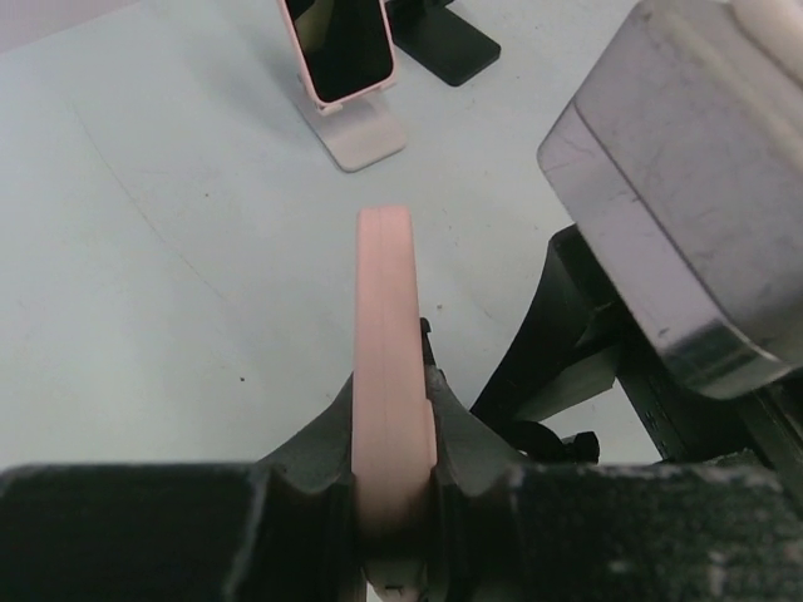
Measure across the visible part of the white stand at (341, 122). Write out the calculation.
Real size: about 7.2 cm
Edge pixels: (318, 137), (383, 97)
Size in the image = sqrt((383 - 318)^2 + (137 - 97)^2) = 76 px
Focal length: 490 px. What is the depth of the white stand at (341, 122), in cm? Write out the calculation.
Distance from the camera = focal length * real size / size in the image = 490 * 7.2 / 76 = 46.4 cm
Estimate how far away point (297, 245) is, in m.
0.390
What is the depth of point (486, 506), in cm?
4.3
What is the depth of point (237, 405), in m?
0.337
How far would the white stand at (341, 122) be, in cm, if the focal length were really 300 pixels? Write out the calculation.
Distance from the camera = focal length * real size / size in the image = 300 * 7.2 / 76 = 28.4 cm
